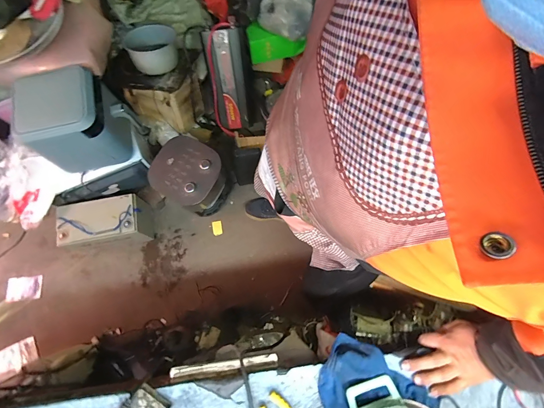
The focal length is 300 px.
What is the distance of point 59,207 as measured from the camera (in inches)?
50.07

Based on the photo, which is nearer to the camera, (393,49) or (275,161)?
(393,49)

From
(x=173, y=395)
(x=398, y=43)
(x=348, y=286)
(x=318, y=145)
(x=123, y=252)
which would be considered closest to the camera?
(x=398, y=43)

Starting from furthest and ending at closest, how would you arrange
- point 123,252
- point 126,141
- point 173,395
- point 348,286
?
point 123,252, point 126,141, point 348,286, point 173,395

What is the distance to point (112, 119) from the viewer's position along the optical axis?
112.9cm

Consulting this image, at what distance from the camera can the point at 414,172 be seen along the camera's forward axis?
0.606ft

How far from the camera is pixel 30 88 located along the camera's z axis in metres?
1.003

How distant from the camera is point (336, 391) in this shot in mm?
549

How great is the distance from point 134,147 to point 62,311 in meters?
0.860

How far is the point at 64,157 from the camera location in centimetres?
111.9

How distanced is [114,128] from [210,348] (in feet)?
3.225

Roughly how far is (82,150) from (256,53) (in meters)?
0.898

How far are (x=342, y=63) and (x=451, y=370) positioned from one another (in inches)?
23.39

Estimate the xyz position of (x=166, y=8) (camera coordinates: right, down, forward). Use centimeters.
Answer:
(-48.1, -88.8, 133.1)

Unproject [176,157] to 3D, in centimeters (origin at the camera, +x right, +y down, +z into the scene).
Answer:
(-39.6, -19.4, 122.3)

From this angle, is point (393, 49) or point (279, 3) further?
point (279, 3)

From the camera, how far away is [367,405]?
0.529m

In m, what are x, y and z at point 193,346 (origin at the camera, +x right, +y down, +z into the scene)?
(-0.338, 0.612, 1.267)

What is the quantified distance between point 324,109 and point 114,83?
4.065ft

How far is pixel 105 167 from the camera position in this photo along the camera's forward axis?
4.137 feet

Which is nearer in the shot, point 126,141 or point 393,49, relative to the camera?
point 393,49

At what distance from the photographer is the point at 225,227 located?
147.4cm

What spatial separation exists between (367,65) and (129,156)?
124.7cm
